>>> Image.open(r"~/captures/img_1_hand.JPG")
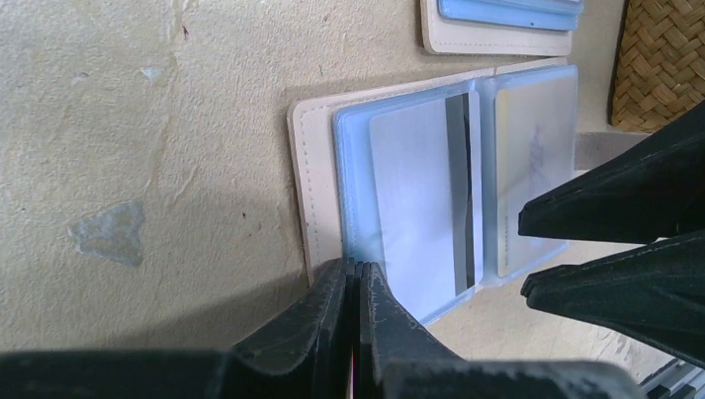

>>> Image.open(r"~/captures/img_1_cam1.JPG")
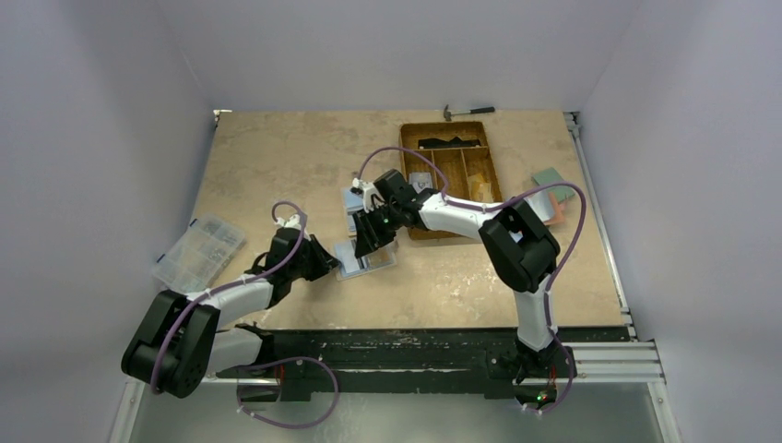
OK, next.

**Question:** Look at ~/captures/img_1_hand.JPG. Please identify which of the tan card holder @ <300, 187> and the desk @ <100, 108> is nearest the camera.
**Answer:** The desk is in front.

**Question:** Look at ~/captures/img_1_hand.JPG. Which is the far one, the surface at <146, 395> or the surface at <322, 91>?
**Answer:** It's the surface at <322, 91>.

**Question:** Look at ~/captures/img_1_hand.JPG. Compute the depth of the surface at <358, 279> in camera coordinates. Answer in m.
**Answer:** Approximately 0.123 m.

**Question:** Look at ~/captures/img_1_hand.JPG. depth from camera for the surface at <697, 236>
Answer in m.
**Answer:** I'd say 0.115 m.

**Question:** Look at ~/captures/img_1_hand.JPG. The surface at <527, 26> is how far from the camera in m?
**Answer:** That's 0.177 m.

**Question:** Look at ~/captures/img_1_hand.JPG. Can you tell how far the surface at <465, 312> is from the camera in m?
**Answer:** Approximately 0.206 m.

